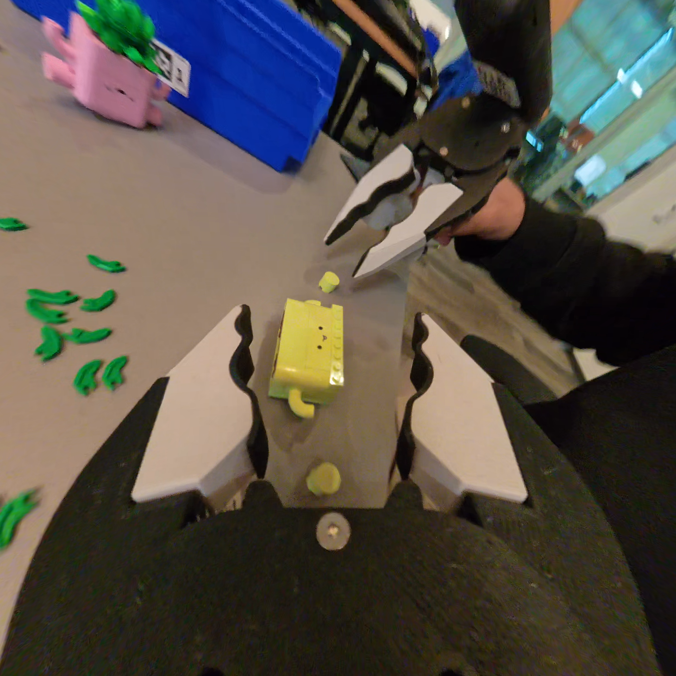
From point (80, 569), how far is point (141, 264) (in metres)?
0.187

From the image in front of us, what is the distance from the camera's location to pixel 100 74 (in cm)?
21.2

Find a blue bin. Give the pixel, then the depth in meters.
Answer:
(249, 73), 0.268 meters

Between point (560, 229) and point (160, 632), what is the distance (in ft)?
1.197

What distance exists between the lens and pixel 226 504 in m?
0.066

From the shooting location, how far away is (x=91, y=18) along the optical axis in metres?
0.196

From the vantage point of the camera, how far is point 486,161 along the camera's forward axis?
20.5 centimetres

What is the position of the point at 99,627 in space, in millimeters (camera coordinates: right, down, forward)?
(-34, 41, 40)

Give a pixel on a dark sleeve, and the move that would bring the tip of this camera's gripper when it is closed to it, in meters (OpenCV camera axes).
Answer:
(567, 278), offset (0.233, -0.046, 0.136)

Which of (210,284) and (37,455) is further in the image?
(210,284)

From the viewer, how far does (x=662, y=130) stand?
9.749ft

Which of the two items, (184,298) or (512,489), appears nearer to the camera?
(512,489)

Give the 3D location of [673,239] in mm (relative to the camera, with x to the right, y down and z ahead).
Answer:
(2542, -746, 2150)

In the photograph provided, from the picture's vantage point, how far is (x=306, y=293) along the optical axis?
0.255 m

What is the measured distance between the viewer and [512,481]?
6.2 centimetres

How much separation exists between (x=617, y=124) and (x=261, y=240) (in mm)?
4091

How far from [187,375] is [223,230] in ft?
0.634

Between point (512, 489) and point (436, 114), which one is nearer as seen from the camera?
point (512, 489)

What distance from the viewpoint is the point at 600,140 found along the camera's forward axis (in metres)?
2.757
